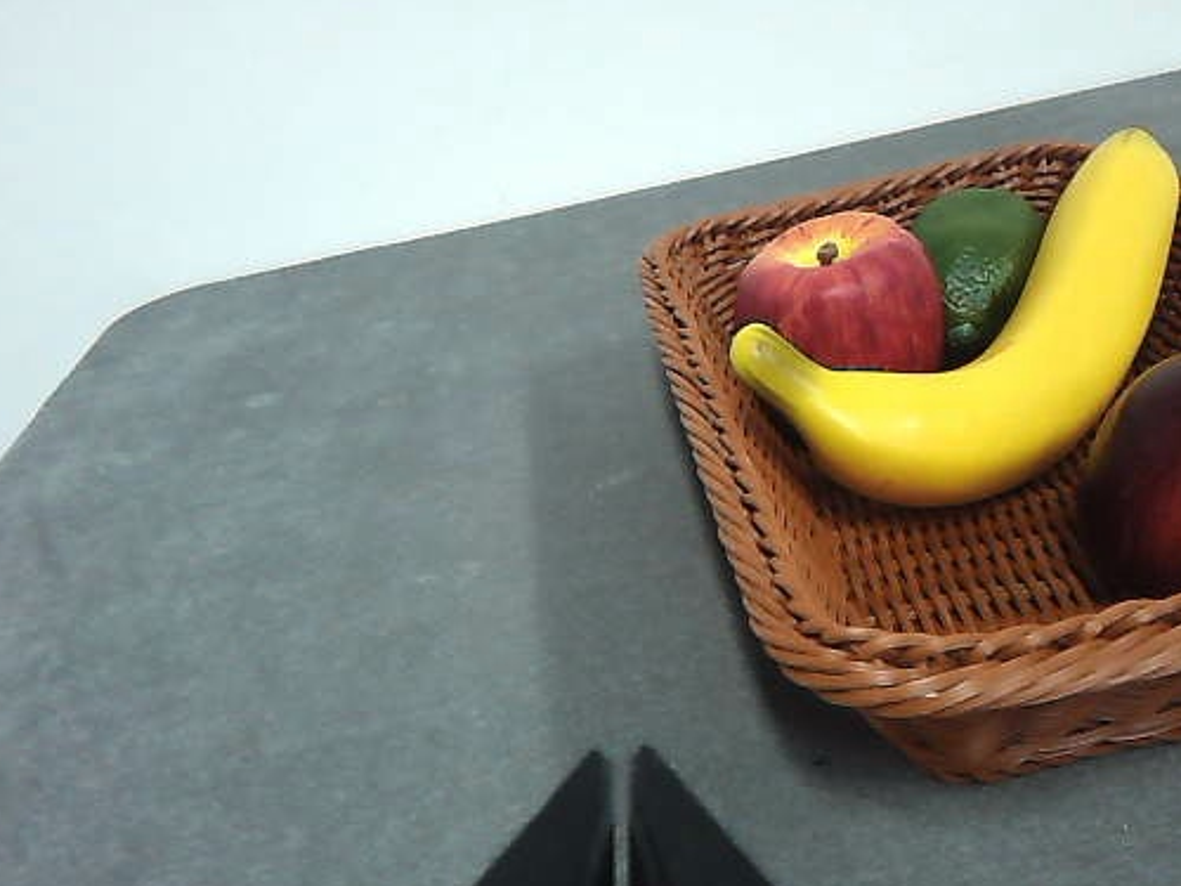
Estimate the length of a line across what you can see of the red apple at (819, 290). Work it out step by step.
Physical span ~ 6.5 cm
Edge pixels: (738, 290), (941, 290)
Apparent span = 941 - 738 = 203 px
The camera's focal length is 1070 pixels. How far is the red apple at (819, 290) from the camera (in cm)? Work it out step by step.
Depth = focal length * physical span / apparent span = 1070 * 6.5 / 203 = 34.3 cm
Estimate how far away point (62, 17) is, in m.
0.61
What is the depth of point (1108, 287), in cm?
33.3
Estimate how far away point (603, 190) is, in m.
0.70
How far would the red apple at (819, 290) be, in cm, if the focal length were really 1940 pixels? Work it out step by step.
Depth = focal length * physical span / apparent span = 1940 * 6.5 / 203 = 62.1 cm
